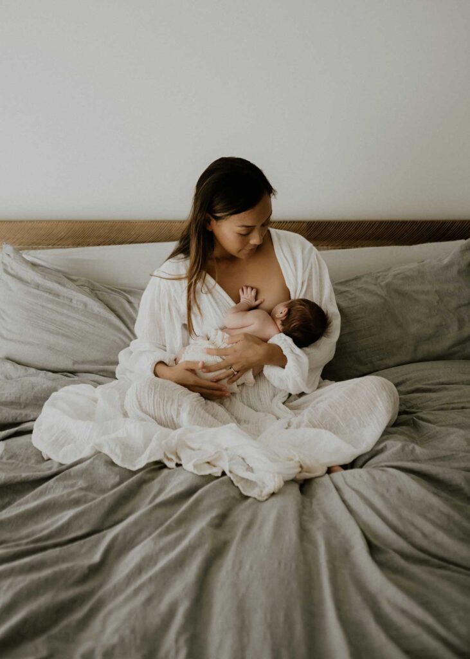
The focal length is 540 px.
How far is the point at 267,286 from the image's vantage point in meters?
1.70

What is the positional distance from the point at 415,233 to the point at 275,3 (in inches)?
40.7

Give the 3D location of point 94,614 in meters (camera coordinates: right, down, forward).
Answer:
(-0.23, 0.46, 0.87)

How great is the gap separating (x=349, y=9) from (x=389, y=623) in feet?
6.72

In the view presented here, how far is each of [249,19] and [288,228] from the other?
0.80m

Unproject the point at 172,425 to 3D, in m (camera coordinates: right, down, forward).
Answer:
(-0.16, 0.24, 1.38)

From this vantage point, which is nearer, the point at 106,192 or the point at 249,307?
the point at 249,307

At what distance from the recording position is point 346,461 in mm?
1259

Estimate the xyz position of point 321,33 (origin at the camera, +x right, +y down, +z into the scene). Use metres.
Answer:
(0.33, -1.13, 2.05)

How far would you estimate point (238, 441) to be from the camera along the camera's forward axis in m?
1.21

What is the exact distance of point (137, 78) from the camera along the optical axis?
2.13m

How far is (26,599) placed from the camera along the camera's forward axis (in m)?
0.87

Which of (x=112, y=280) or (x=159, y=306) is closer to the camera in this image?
(x=159, y=306)

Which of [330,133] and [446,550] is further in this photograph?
[330,133]

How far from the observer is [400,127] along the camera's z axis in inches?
84.7

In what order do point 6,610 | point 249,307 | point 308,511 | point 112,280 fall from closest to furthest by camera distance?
point 6,610
point 308,511
point 249,307
point 112,280

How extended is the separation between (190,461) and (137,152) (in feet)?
4.84

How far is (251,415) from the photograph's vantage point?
1.50 m

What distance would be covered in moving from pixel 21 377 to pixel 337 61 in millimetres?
1644

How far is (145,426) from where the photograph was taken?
4.19 ft

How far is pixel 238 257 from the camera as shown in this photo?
1.73 m

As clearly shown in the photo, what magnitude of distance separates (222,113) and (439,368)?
1289 millimetres

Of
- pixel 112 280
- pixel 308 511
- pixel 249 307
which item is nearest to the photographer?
pixel 308 511
